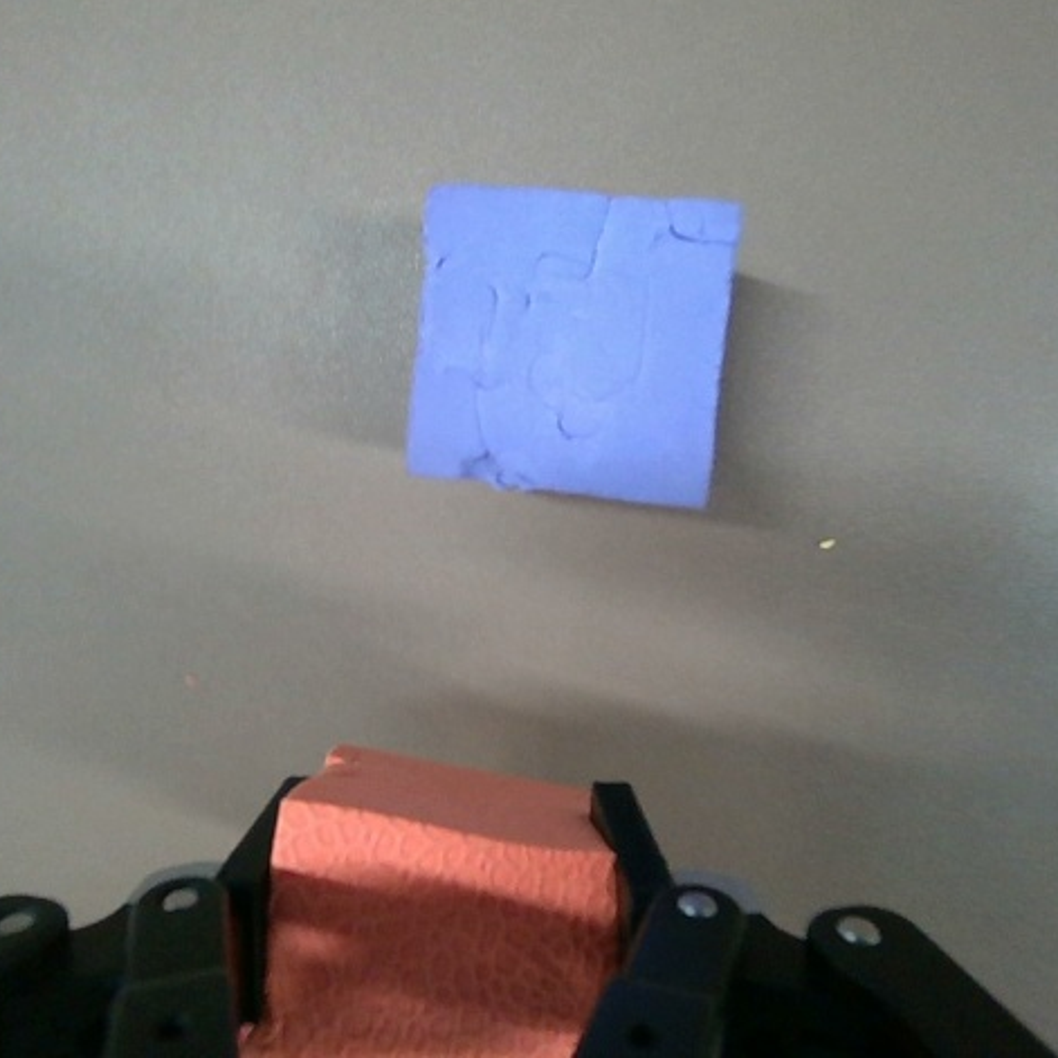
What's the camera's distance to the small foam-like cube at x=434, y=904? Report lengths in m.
~0.128 meters

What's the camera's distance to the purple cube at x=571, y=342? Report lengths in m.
~0.173 meters

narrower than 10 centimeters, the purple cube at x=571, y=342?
Yes

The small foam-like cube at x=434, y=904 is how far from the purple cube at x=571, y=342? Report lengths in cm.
~10.5 centimeters

